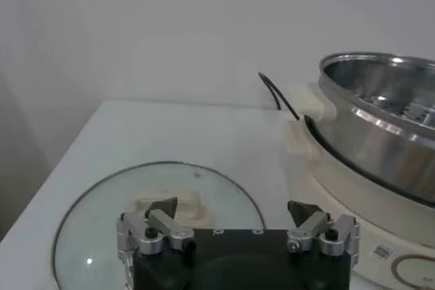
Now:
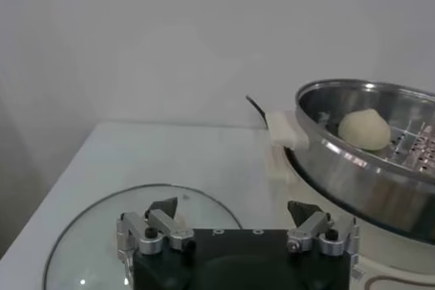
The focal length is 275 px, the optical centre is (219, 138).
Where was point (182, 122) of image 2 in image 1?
[191, 101]
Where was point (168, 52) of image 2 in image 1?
[179, 26]
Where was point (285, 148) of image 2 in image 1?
[307, 122]
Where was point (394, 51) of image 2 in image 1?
[415, 29]
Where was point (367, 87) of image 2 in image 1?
[394, 61]
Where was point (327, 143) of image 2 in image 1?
[357, 111]
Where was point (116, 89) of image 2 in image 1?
[123, 66]
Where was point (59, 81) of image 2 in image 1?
[65, 56]
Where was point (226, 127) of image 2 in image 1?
[236, 108]
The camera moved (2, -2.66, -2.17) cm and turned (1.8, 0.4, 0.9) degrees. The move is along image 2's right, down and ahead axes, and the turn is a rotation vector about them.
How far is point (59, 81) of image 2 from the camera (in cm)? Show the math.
Match in image 1: (65, 56)
Lens distortion: small
Corrected for the turn = (65, 56) rotated by (-1.8, -0.4, -0.9) degrees = (63, 67)
Shift in y = 67 - 81 = -14 px
Pixels from centre = 67 - 138 = -71 px
Depth = (focal length * move down - pixels from centre * move ahead) / shift = (275 * (-2.66) - (-71) * (-2.17)) / (-14) = (-731.5 - 154.07) / (-14) = -885.57 / (-14) = 63.3 cm
